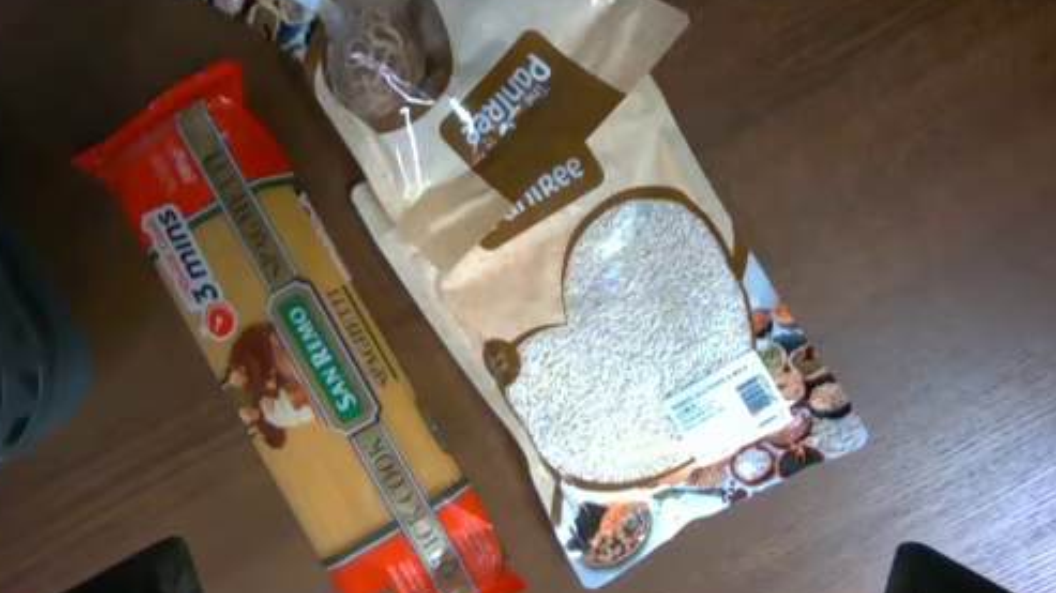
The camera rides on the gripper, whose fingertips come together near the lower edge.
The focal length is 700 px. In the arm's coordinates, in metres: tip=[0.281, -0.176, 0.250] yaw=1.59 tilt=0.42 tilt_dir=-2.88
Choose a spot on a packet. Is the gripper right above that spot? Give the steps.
Packet: pixel (191, 165)
Going straight down, the gripper lands at: (601, 385)
Gap right in the image ≈ -0.202 m
Gap up in the image ≈ 0.108 m
Image right, in the arm's axes = (cos(yaw), sin(yaw)) = (cos(1.59), sin(1.59)) = (-0.019, 1.000)
Image up, in the arm's axes = (-sin(yaw), cos(yaw)) = (-1.000, -0.019)
Move = gap right × image right + gap up × image up = -0.202 × (-0.019, 1.000) + 0.108 × (-1.000, -0.019) = (-0.104, -0.204) m
Target = tip + move = (0.281, -0.176) + (-0.104, -0.204) = (0.177, -0.380) m
Distance to move = √((-0.104)² + (-0.204)²) = 0.229 m
Lined up (within 0.02 m)? 0.229 ≥ 0.02, so no
